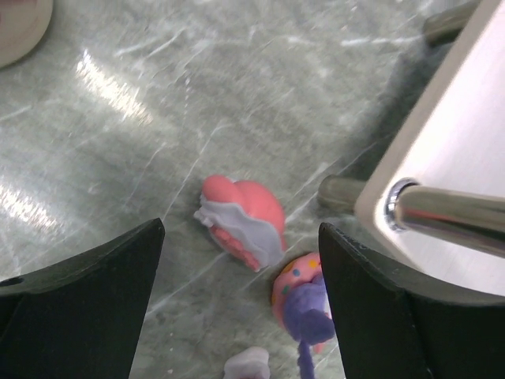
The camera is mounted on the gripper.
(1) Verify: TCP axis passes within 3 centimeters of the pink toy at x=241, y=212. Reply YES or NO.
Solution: YES
